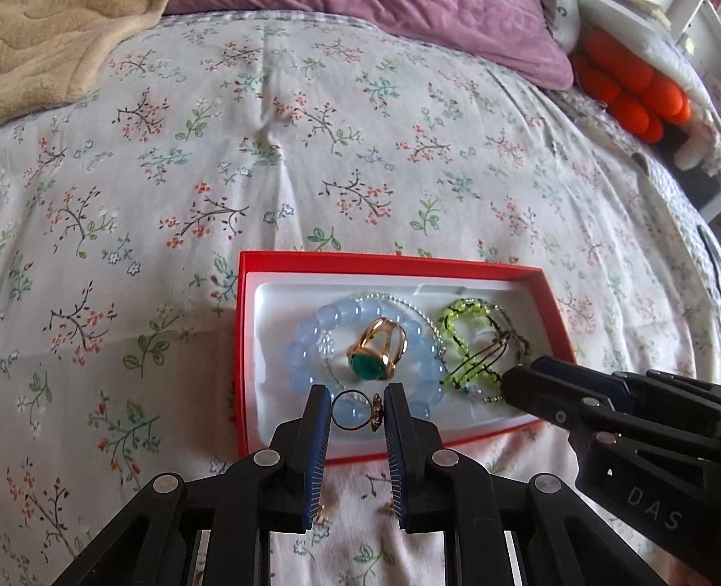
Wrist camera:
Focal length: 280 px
(1) distance camera the point at (207, 69)
In centimetres, please. Round it. Write numbers in words.
Solution: Twenty-three centimetres.
(2) For this image, is the camera closer to the point at (529, 359) or not, when compared with the point at (228, 95)? Reply YES or NO.
Solution: YES.
(3) Do you think the point at (509, 300) or the point at (157, 68) is closer to the camera?
Solution: The point at (509, 300).
